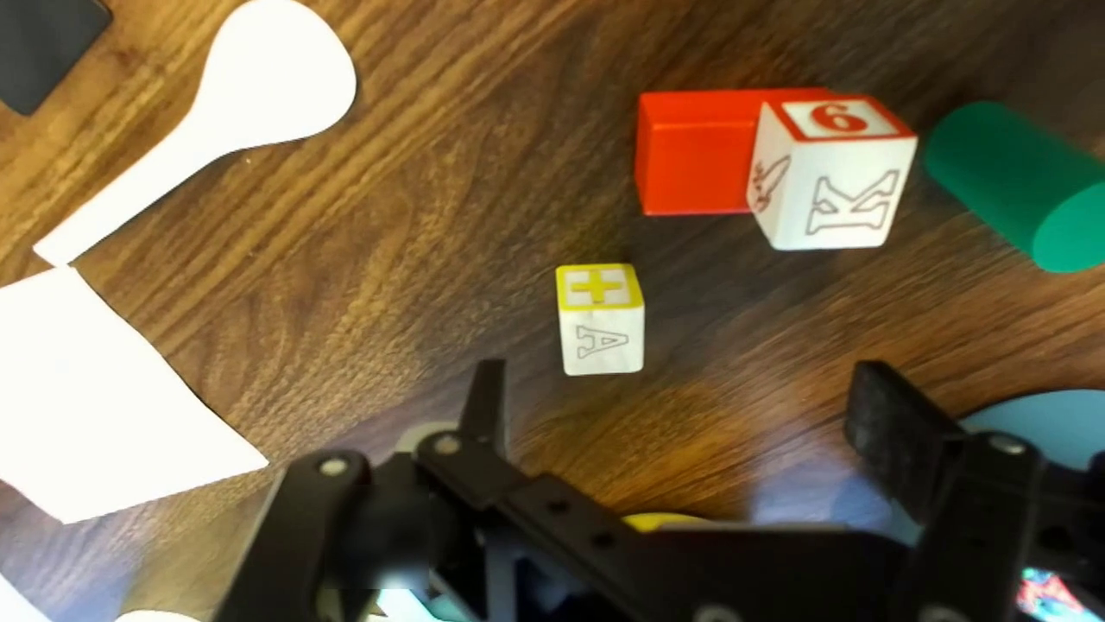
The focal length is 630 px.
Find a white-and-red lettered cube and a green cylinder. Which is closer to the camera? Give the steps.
White-and-red lettered cube: at (834, 143), depth ≈ 15.0 cm
Green cylinder: at (1019, 175), depth ≈ 17.5 cm
Comparison: 15.0 < 17.5
Closer to the camera: white-and-red lettered cube
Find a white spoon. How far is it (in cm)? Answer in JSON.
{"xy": [278, 83], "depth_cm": 18.8}
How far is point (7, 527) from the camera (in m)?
0.34
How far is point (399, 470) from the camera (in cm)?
11.5
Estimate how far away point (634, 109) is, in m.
0.20
